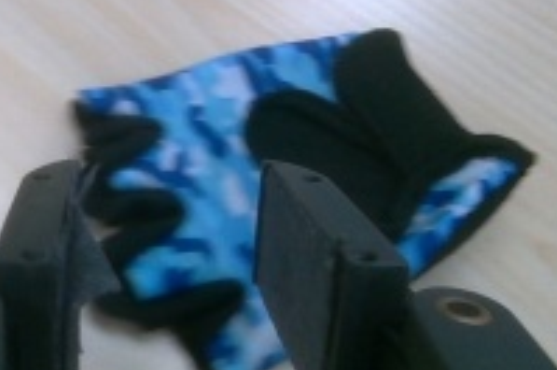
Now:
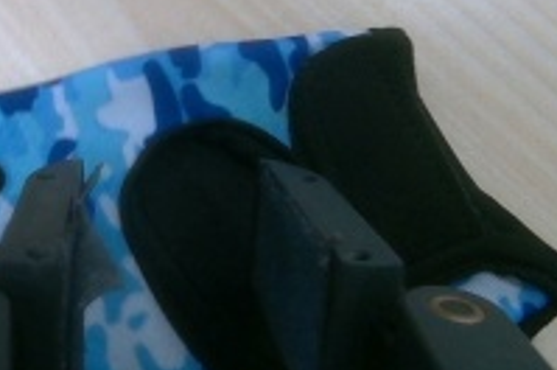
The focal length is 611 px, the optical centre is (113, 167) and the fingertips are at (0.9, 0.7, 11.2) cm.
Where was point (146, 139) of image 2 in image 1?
[250, 102]
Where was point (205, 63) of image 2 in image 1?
[276, 55]
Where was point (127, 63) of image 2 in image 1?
[227, 57]
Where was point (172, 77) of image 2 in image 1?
[257, 64]
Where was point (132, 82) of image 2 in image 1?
[233, 69]
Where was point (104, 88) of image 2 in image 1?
[215, 73]
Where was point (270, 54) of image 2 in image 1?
[315, 48]
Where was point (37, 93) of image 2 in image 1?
[171, 78]
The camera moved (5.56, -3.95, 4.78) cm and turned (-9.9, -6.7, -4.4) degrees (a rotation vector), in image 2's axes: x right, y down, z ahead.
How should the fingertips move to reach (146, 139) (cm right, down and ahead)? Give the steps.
In image 1: (250, 102)
Lens distortion: small
With the camera's turn undone = (250, 102) rotated by (9.9, 6.7, 4.4) degrees = (343, 2)
Parallax in x = 343 - 146 = 197 px
Pixels from centre = 343 - 113 = 230 px
Depth = (focal length * move right - pixels from centre * move ahead) / parallax = (611 * 5.56 - 230 * 4.78) / 197 = (3397.16 - 1099.4) / 197 = 2297.76 / 197 = 11.7 cm
Right of the camera = (x - centre x) * depth / focal length = (146 - 113) * 11.7 / 611 = 0.6 cm
Down from the camera = (y - centre y) * depth / focal length = (139 - 167) * 11.7 / 611 = -0.5 cm
Offset = (right, down, depth) - fingertips = (0.6, -0.5, 11.7) - (0.9, 0.7, 11.2) = (-0.3, -1.2, 0.5) cm
Is that point where the fingertips would close? maybe
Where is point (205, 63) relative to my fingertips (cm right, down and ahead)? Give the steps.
In image 1: (276, 55)
Lens distortion: small
With the camera's turn undone = (276, 55) rotated by (9.9, 6.7, 4.4) degrees = (379, -49)
Parallax in x = 379 - 205 = 174 px
Pixels from centre = 379 - 113 = 266 px
Depth = (focal length * move right - pixels from centre * move ahead) / parallax = (611 * 5.56 - 266 * 4.78) / 174 = (3397.16 - 1271.48) / 174 = 2125.68 / 174 = 12.2 cm
Right of the camera = (x - centre x) * depth / focal length = (205 - 113) * 12.2 / 611 = 1.8 cm
Down from the camera = (y - centre y) * depth / focal length = (63 - 167) * 12.2 / 611 = -2.1 cm
Offset = (right, down, depth) - fingertips = (1.8, -2.1, 12.2) - (0.9, 0.7, 11.2) = (0.9, -2.8, 1.0) cm
Is that point where the fingertips would close? no
